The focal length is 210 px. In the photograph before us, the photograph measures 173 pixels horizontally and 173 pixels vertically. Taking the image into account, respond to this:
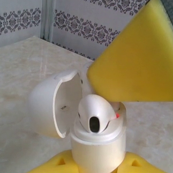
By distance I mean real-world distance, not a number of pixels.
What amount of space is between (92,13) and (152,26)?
744 millimetres

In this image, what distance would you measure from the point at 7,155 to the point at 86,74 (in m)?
0.338

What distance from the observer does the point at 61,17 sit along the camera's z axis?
83.6cm

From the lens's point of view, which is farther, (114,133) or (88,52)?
(88,52)

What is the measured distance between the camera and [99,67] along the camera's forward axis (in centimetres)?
7.9

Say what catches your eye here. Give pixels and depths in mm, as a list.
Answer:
- charging case [96, 149]: 70 mm

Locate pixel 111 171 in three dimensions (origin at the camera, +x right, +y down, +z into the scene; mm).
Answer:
(9, 31, 75)

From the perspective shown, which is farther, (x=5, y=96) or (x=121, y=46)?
(x=5, y=96)

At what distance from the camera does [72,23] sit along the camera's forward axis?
82.1 centimetres

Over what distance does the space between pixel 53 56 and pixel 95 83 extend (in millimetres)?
661

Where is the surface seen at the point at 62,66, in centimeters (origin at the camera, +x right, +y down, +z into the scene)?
(-7.4, -6.3, 67.3)

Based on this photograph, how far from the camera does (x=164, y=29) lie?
58mm

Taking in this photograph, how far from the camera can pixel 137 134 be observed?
0.467 m

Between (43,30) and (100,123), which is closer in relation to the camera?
(100,123)

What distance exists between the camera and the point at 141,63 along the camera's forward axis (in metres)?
0.067

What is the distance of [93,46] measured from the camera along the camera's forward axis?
812 mm

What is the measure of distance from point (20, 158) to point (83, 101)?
1.097 feet

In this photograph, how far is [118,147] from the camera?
0.241 ft
